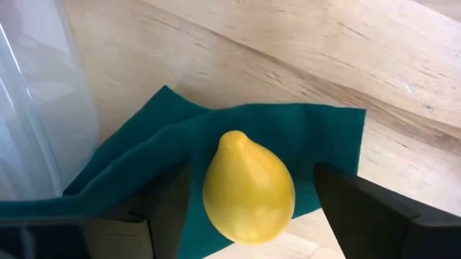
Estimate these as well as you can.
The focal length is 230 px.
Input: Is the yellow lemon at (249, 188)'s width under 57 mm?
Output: Yes
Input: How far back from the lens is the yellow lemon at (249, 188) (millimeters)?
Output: About 103 mm
